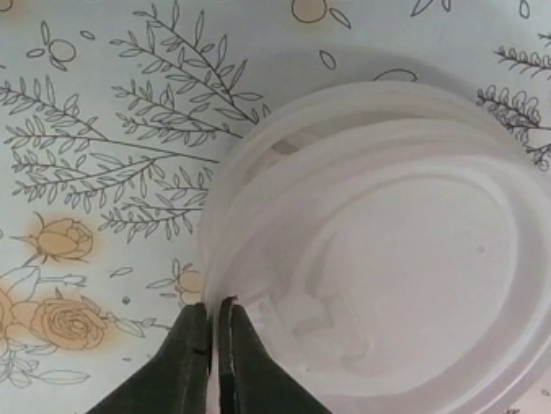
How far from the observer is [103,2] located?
0.159 m

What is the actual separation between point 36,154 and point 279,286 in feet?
0.274

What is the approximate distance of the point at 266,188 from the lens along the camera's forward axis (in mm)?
150

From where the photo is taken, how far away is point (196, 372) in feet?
0.325

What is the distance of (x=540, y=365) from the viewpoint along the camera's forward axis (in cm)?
18.2

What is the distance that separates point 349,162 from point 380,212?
1.7 centimetres

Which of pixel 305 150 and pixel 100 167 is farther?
pixel 100 167

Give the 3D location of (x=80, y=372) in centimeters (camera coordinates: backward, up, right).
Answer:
(-24.0, -6.4, -7.6)

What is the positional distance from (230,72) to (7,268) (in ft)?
0.345

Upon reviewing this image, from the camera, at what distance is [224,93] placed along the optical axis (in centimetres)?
17.3

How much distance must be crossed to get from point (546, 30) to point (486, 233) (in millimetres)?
52

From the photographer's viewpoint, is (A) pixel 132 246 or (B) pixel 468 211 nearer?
(B) pixel 468 211

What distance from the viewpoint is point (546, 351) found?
18.1cm

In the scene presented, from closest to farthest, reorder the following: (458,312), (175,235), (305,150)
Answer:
(305,150) < (458,312) < (175,235)

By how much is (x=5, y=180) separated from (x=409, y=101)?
4.72 inches

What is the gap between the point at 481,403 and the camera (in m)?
0.184

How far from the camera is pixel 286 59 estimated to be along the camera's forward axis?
0.168 metres

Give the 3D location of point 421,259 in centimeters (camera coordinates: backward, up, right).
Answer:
(-16.6, -1.4, 3.7)

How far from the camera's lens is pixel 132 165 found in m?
0.187

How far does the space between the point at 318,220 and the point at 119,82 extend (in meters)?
0.066

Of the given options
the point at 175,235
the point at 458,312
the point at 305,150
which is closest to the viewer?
the point at 305,150

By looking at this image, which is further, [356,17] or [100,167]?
[100,167]

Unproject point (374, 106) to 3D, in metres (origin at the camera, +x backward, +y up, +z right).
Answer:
(-0.162, 0.025, 0.024)
